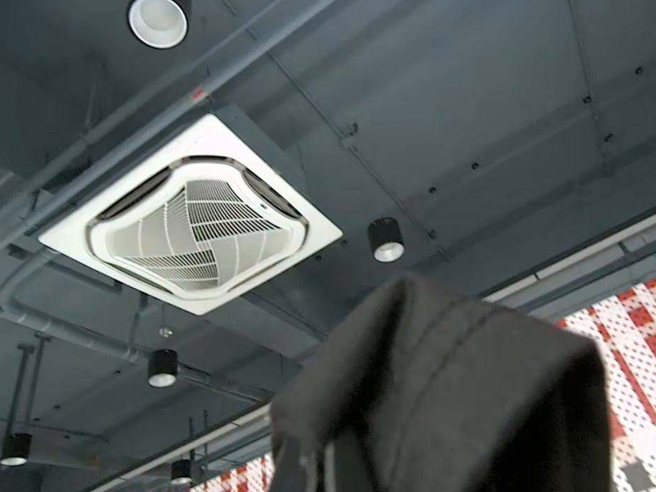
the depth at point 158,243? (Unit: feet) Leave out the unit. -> 7
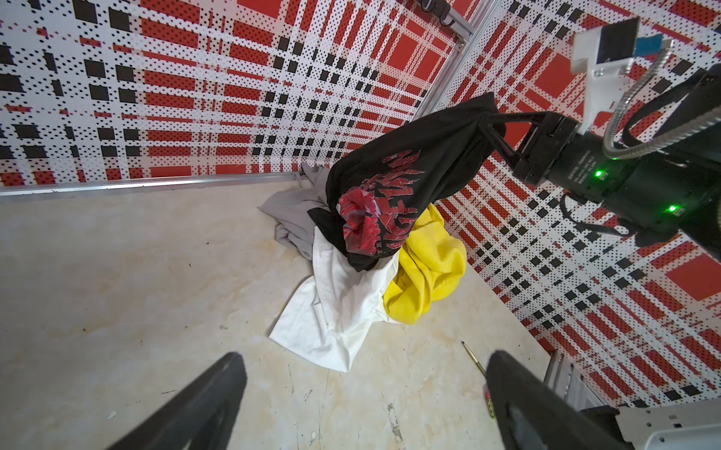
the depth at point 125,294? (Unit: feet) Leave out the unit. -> 1
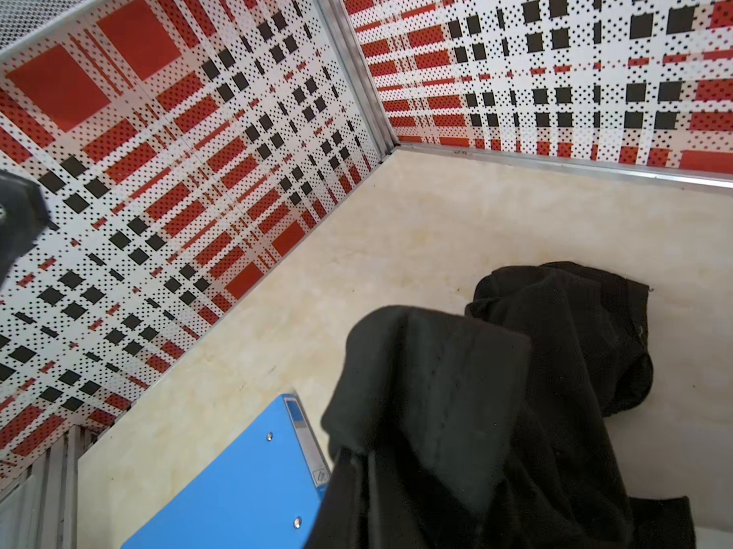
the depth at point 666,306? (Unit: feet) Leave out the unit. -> 1
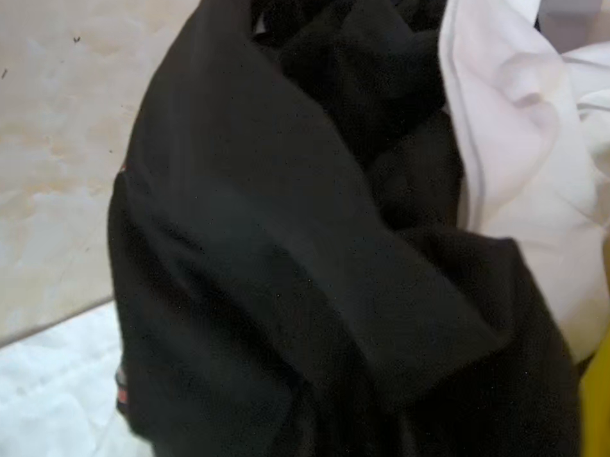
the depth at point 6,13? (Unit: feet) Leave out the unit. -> 1
